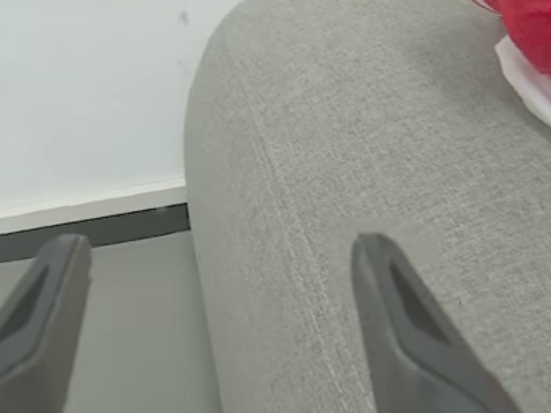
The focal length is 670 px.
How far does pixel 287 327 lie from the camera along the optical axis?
257mm

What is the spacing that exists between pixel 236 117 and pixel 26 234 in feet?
1.409

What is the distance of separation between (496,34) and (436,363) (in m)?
0.274

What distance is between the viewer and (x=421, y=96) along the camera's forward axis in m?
0.296

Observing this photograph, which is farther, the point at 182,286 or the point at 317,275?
the point at 182,286

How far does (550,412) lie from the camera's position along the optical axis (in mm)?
183

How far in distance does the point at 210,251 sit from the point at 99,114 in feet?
1.069

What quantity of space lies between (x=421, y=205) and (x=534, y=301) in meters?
0.058

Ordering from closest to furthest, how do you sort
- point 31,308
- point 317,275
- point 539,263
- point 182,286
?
point 31,308
point 539,263
point 317,275
point 182,286

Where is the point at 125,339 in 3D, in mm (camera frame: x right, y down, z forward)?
(-152, 133, 649)

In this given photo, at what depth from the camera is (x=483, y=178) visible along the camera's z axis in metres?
0.251

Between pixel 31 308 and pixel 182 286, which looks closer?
pixel 31 308

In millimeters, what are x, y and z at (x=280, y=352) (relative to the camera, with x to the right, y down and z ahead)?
(2, 57, 256)

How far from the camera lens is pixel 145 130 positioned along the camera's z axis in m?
0.663

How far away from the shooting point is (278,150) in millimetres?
314

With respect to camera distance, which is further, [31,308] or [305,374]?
[305,374]

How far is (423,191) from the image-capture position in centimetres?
25.5

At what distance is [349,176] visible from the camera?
0.277 metres

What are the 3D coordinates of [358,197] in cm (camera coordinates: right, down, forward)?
(3.3, -0.4, 26.7)

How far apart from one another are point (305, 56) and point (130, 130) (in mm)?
346

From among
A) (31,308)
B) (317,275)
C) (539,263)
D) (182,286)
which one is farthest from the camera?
(182,286)

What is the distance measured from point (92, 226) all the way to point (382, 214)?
20.24 inches

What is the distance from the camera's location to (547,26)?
0.229 meters
